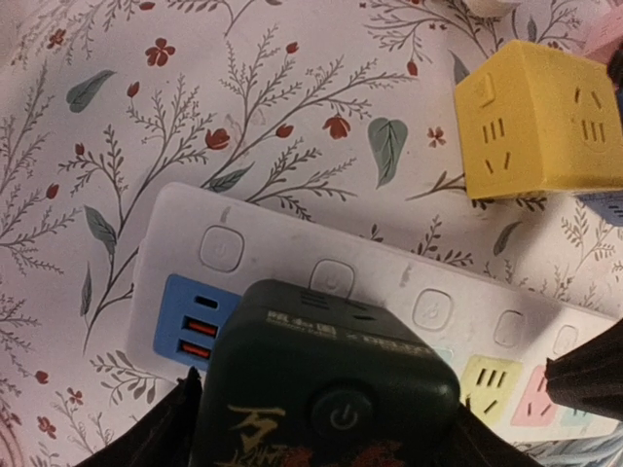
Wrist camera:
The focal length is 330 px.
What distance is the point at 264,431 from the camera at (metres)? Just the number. 0.06
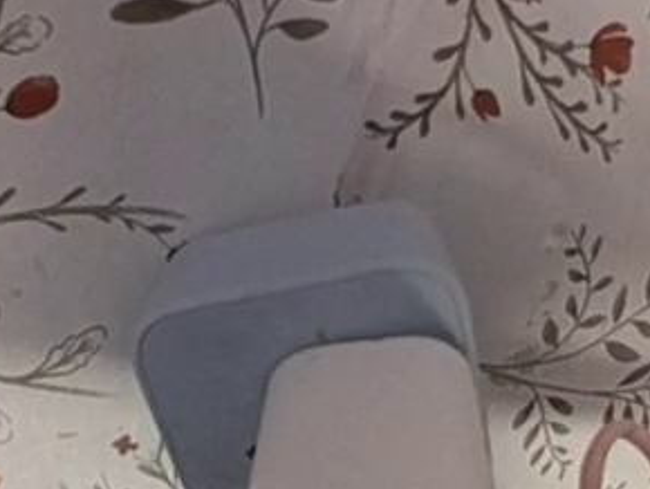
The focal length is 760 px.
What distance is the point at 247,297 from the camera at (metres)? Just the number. 0.09
